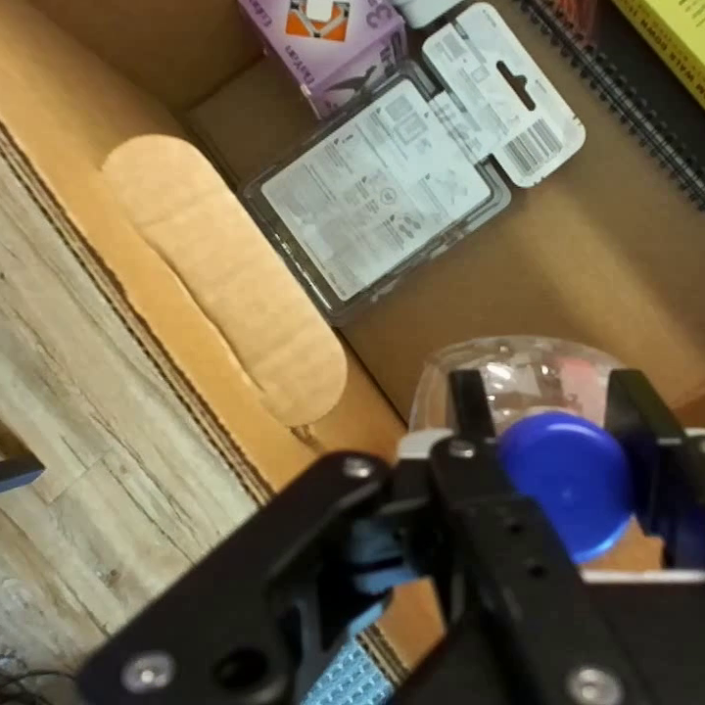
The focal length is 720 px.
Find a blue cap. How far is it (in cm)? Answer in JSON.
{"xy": [562, 458], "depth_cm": 14.6}
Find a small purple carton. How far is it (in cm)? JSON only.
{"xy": [336, 40], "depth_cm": 35.7}
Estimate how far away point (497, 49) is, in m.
0.391
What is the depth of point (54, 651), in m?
1.325
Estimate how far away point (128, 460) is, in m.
1.316
